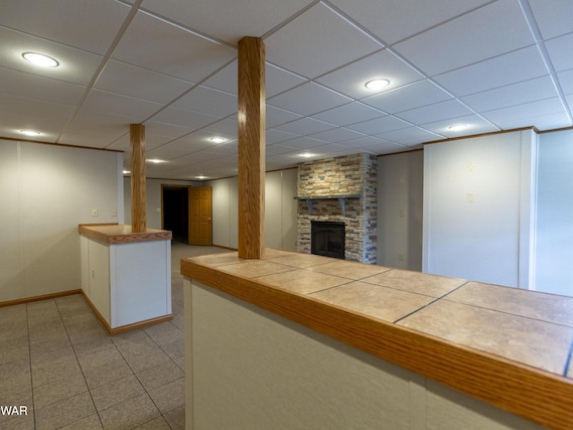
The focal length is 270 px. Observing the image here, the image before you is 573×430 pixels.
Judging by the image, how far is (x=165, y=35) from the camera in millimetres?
1660

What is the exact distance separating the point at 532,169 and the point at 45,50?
5.35m

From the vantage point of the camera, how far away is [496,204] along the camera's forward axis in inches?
161

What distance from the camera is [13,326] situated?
3196 mm

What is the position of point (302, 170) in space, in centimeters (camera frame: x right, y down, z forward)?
(38, -108, 670)

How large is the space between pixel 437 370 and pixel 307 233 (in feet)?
19.9

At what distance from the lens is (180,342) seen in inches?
113

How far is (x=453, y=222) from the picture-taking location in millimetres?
4475

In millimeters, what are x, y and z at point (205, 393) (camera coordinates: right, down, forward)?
(-424, 932, 1412)

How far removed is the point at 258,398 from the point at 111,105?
301cm

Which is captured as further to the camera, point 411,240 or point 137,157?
point 411,240

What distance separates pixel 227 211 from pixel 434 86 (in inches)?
309

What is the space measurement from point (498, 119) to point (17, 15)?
14.9ft

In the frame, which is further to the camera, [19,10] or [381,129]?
[381,129]

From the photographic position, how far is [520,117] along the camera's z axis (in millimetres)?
3379

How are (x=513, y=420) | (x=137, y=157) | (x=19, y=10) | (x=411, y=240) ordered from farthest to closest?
(x=411, y=240)
(x=137, y=157)
(x=19, y=10)
(x=513, y=420)

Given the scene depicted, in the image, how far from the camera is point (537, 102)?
2.90 m

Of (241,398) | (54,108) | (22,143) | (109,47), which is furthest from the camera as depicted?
(22,143)

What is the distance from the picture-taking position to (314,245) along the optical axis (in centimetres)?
653

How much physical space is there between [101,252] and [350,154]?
15.3 ft

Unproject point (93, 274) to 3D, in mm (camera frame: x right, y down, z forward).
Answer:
(-2669, 817, 3648)

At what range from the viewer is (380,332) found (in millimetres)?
715

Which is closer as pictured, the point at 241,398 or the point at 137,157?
the point at 241,398
